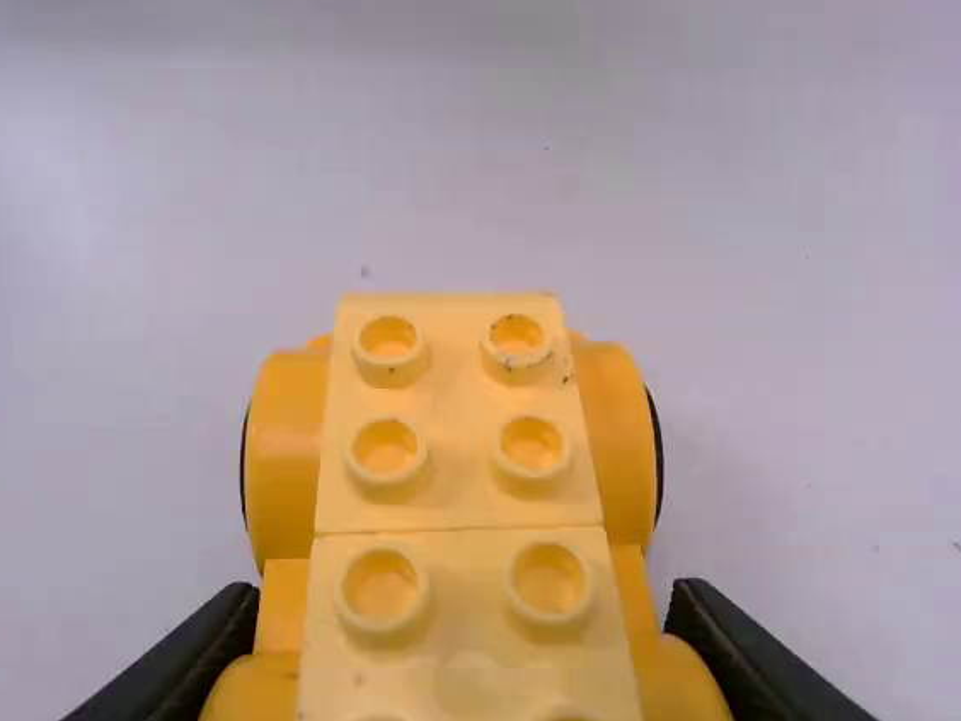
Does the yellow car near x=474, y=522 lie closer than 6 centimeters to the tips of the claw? Yes
